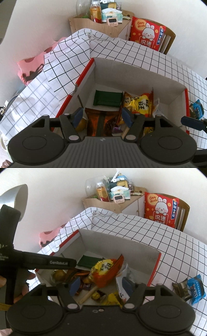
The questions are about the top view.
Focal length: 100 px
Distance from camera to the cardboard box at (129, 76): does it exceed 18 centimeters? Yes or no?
Yes.
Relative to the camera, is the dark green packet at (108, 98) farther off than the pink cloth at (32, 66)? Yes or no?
No.
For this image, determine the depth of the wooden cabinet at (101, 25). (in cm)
About 47.9 centimeters.
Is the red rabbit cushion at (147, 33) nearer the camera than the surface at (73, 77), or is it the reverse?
The surface at (73, 77).
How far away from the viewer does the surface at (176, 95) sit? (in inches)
About 9.0 inches.
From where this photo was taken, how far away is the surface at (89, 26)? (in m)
About 0.503 meters.
